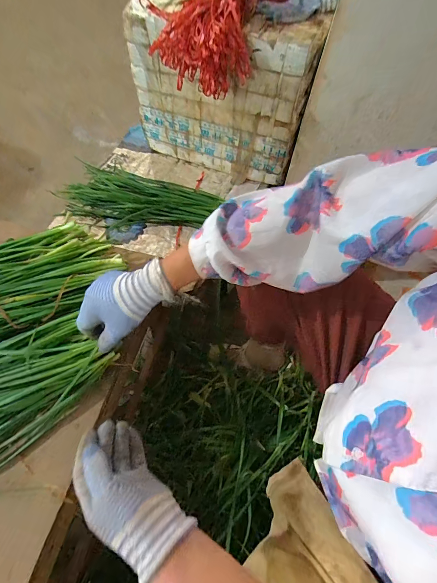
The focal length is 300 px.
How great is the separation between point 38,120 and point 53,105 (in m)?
0.107

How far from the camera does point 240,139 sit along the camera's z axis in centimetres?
77.6

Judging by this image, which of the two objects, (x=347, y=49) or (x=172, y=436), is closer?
(x=347, y=49)

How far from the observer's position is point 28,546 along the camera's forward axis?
35.6 cm

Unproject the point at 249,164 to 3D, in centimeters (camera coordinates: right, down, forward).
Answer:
(7.8, -33.9, 82.7)

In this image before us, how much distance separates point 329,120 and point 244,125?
7.41 inches

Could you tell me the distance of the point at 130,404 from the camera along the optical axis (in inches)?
31.94

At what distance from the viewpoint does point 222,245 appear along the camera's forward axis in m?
0.349

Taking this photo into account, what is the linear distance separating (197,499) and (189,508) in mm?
22

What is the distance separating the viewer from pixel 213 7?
57.1cm

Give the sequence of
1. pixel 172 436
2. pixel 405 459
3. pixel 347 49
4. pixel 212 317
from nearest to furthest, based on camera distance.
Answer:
pixel 405 459 → pixel 347 49 → pixel 172 436 → pixel 212 317

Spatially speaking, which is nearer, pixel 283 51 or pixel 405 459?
pixel 405 459

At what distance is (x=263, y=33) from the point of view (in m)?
0.585

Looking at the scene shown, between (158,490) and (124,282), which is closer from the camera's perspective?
(158,490)

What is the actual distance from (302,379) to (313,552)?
405 mm

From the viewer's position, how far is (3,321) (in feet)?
1.405

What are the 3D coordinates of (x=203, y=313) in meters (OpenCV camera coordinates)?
(-0.049, 0.069, 0.927)

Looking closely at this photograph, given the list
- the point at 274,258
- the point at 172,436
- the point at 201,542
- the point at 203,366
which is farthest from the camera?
the point at 203,366

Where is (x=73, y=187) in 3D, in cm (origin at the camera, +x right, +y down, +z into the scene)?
(-39.5, -28.0, 79.9)

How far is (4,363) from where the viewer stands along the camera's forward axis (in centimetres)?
40.3

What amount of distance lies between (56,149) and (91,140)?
0.199m

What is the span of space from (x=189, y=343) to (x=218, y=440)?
12.44 inches

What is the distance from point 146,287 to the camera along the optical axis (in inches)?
14.24
